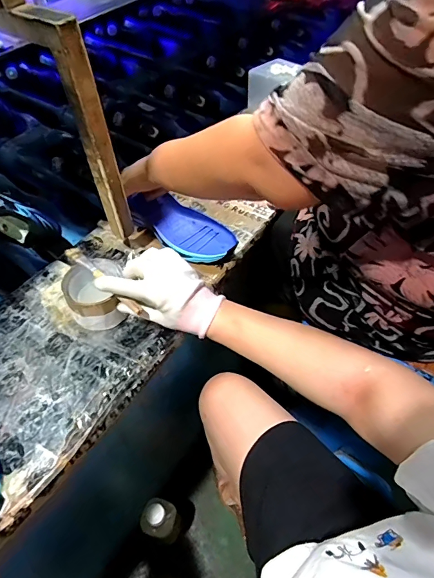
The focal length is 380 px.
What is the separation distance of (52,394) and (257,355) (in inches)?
9.61

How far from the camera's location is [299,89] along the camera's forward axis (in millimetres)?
333

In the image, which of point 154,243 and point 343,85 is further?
point 154,243

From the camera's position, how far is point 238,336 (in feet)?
1.446

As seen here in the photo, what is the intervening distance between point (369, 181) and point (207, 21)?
912 millimetres

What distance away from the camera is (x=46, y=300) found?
52.5 centimetres

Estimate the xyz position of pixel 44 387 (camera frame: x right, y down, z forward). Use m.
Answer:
(-0.205, 0.117, 0.450)

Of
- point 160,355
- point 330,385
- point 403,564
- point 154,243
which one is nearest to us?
point 403,564

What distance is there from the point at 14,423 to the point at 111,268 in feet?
0.701

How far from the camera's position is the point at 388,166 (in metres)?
0.332

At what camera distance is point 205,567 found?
2.711 ft

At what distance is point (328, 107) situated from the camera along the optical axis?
320mm

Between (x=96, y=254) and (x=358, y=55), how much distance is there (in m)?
0.428

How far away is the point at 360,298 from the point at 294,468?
0.245 meters

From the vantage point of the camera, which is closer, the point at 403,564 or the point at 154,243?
the point at 403,564

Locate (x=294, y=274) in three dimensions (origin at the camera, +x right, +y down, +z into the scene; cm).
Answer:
(12.0, -2.2, 58.8)

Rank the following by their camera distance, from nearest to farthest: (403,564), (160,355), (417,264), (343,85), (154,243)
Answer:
(403,564) → (343,85) → (417,264) → (160,355) → (154,243)

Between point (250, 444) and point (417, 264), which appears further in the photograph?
point (250, 444)

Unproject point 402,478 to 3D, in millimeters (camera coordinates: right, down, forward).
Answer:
(130, 133, 267)

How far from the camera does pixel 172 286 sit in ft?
1.459

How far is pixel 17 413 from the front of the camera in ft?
1.418

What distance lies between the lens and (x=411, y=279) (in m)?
0.444

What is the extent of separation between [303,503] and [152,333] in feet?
0.909
